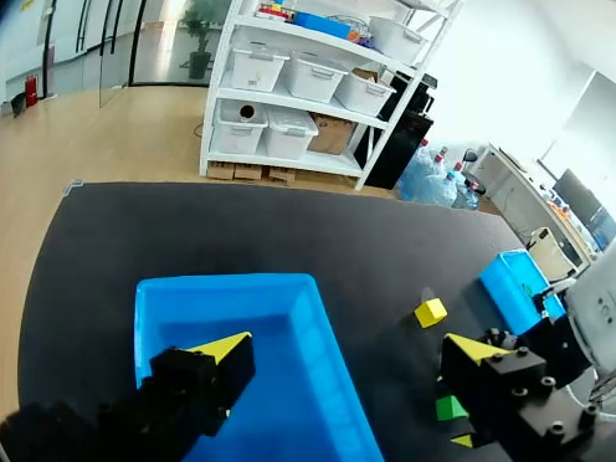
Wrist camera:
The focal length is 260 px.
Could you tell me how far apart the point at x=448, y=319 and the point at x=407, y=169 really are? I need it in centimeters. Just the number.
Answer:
175.3
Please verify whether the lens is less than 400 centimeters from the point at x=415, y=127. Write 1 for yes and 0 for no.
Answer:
1
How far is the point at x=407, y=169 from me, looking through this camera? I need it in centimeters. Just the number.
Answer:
189.5
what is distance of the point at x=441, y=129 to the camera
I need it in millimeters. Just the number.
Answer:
2162
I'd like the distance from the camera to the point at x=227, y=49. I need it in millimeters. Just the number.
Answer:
1013
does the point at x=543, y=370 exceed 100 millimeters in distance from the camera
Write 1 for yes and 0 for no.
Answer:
0
